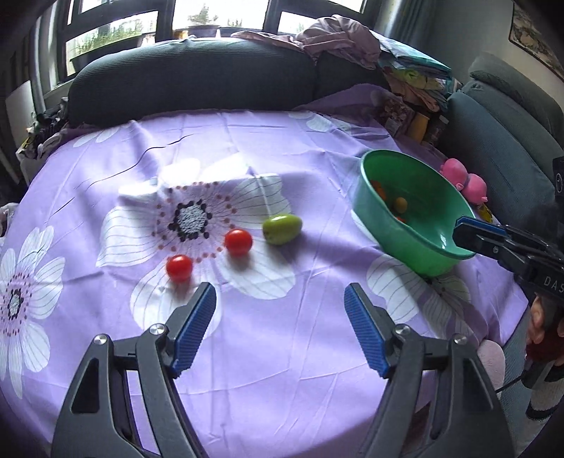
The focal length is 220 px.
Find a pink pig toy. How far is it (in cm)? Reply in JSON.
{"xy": [465, 180], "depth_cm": 44.6}
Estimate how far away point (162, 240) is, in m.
0.206
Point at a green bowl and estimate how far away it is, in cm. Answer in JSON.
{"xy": [405, 243], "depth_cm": 19.0}
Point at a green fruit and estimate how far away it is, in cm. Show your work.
Position in the image: (282, 229)
Endpoints: (263, 234), (302, 224)
Span in pixels = √((302 - 263)² + (234 - 224)²) = 40 px
True span ≈ 4.3 cm
Distance from the camera = focal length · true span / span in pixels = 220 · 4.3 / 40 = 23.6 cm
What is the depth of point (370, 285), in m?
0.201
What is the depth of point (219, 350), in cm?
15.4
